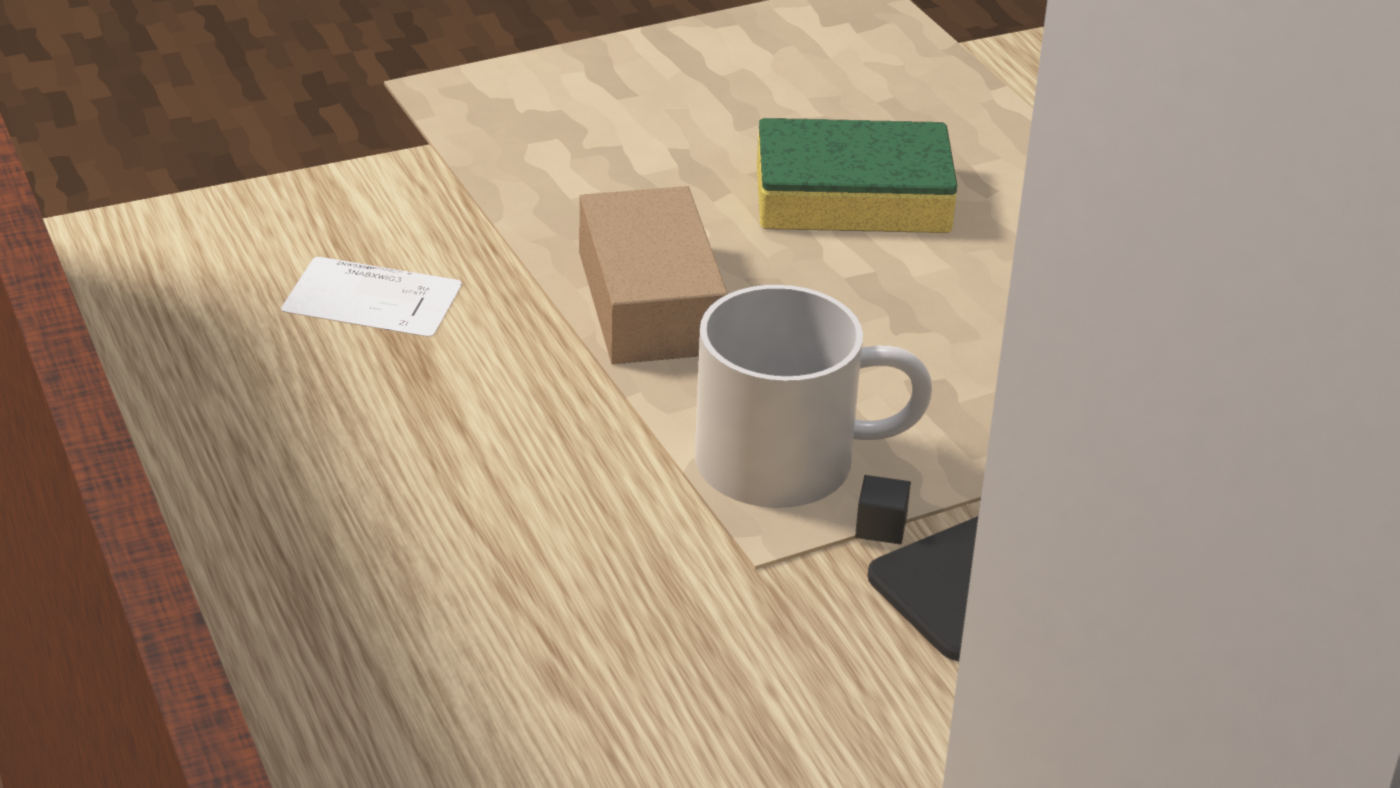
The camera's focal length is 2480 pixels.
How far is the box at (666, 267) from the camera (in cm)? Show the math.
True size ≈ 6.8 cm
Edge pixels: (590, 289), (713, 254)
Size in the image = √((713 - 590)² + (289 - 254)²) = 128 px
Depth = focal length × true size / size in the image = 2480 × 6.8 / 128 = 131.8 cm
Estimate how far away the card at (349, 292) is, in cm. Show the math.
True size ≈ 8.5 cm
Edge pixels: (297, 283), (447, 309)
Size in the image = √((447 - 297)² + (309 - 283)²) = 152 px
Depth = focal length × true size / size in the image = 2480 × 8.5 / 152 = 138.7 cm
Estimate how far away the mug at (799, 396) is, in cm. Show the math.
True size ≈ 11.5 cm
Edge pixels: (697, 393), (929, 402)
Size in the image = √((929 - 697)² + (402 - 393)²) = 232 px
Depth = focal length × true size / size in the image = 2480 × 11.5 / 232 = 122.9 cm
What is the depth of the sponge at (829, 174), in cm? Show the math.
True size ≈ 11.2 cm
Edge pixels: (757, 173), (955, 177)
Size in the image = √((955 - 757)² + (177 - 173)²) = 198 px
Depth = focal length × true size / size in the image = 2480 × 11.2 / 198 = 140.3 cm
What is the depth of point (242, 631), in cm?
113.3
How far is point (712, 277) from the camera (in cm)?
129.9
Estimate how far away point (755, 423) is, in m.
1.183
